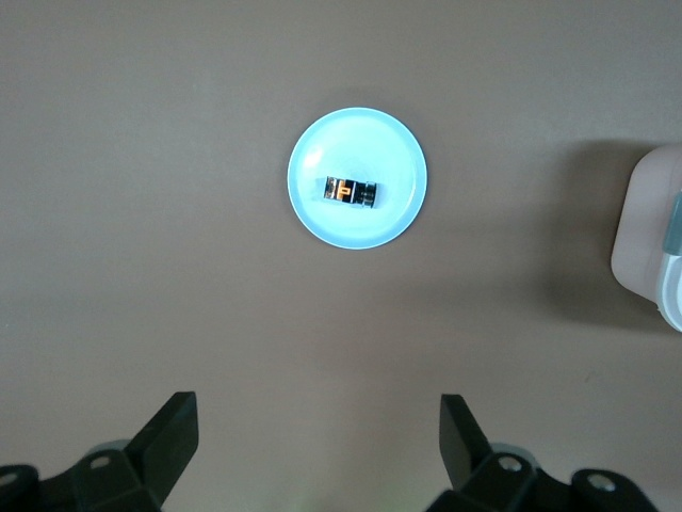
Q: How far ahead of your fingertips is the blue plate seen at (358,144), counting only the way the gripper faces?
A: 40.9 cm
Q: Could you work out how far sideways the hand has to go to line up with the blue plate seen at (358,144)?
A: Right 2.9 cm
